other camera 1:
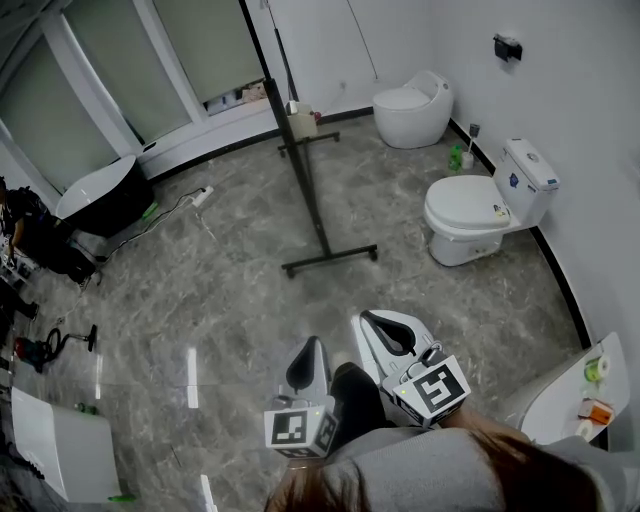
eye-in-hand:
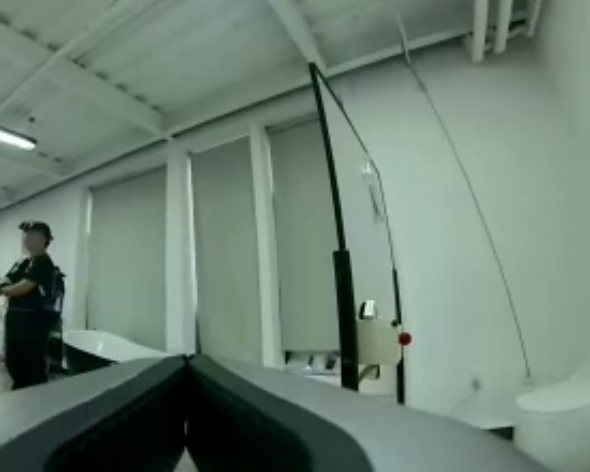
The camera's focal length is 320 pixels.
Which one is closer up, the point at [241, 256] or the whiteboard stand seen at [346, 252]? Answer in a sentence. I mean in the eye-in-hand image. Comparing the point at [241, 256] and the whiteboard stand seen at [346, 252], the smaller distance from the camera belongs to the whiteboard stand seen at [346, 252].
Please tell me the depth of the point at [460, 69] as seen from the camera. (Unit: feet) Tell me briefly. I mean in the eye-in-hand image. The depth of the point at [460, 69] is 6.9 ft.
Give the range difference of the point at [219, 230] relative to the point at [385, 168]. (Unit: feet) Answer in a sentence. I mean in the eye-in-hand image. From the viewpoint, the point at [219, 230] is farther than the point at [385, 168] by approximately 1.6 ft.
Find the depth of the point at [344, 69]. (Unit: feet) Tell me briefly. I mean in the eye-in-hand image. The scene depth at the point at [344, 69] is 7.4 ft.
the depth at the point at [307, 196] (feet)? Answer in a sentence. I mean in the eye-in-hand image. Seen from the camera, the point at [307, 196] lies at a depth of 8.3 ft.
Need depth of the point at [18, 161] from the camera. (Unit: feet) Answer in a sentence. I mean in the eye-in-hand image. The z-distance from the camera to the point at [18, 161] is 9.0 ft.
